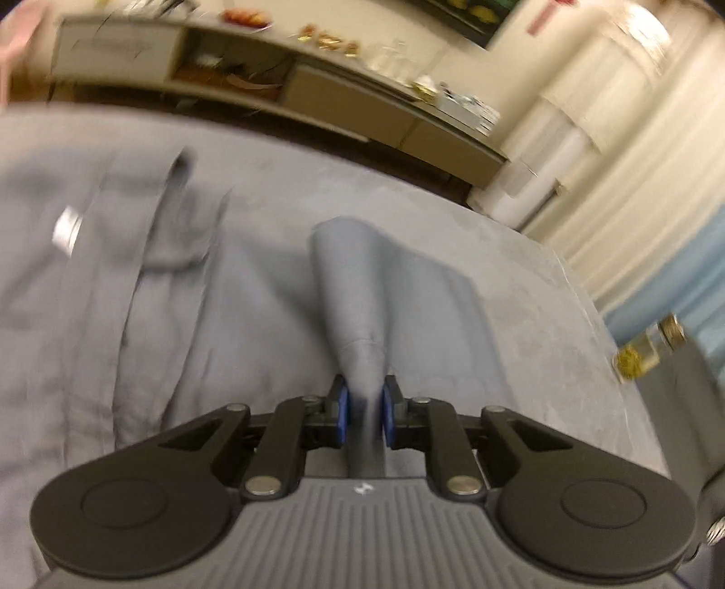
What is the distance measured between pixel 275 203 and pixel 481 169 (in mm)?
1569

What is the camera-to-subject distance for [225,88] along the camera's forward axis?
102.9 cm

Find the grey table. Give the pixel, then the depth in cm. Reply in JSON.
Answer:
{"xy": [544, 308], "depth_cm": 45.4}

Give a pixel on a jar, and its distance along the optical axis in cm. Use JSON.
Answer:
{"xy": [646, 351], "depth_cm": 47.0}

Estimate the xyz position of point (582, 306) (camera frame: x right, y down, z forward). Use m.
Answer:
(0.432, -0.001, 0.574)

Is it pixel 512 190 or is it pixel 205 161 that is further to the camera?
pixel 512 190

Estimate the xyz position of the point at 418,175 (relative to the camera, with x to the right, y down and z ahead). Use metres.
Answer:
(0.274, -0.676, 1.640)

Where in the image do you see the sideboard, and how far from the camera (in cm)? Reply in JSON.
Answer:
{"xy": [272, 86], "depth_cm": 112.6}

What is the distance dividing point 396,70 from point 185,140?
1.37m

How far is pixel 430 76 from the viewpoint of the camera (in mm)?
1417

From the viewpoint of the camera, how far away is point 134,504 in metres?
0.05

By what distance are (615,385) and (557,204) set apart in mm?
1587

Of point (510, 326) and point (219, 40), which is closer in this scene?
point (510, 326)

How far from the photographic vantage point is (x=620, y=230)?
136.8cm

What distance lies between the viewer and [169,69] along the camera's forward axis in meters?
0.86

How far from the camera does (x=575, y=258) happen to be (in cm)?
161.3

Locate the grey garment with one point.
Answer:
(254, 317)

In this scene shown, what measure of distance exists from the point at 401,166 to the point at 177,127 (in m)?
1.46

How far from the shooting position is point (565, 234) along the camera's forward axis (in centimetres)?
166.1

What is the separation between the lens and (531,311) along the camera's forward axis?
42.3 centimetres

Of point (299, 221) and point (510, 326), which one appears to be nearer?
point (299, 221)
